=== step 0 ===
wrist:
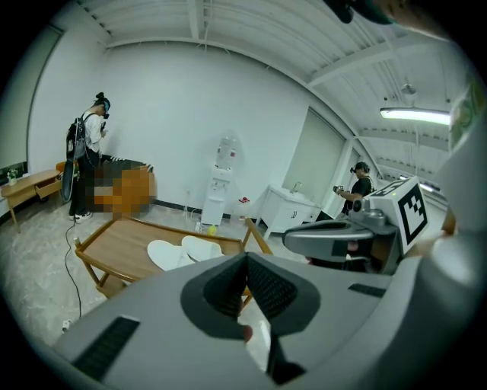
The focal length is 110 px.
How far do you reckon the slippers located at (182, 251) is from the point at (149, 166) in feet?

~5.7 ft

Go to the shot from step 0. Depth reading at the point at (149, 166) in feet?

Its depth is about 4.7 ft.

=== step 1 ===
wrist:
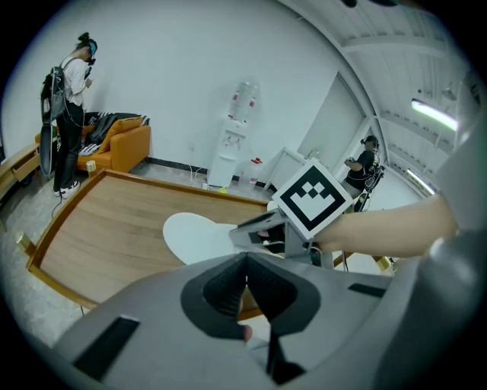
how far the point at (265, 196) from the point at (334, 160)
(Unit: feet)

It comes to 6.5 ft.

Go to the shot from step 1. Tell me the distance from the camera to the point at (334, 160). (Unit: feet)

It's about 7.3 ft away.

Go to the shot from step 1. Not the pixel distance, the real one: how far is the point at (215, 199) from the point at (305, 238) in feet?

Roughly 0.8 ft.

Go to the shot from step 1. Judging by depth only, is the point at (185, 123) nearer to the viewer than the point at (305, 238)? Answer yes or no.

no

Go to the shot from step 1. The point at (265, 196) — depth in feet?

I'd estimate 6.2 ft.

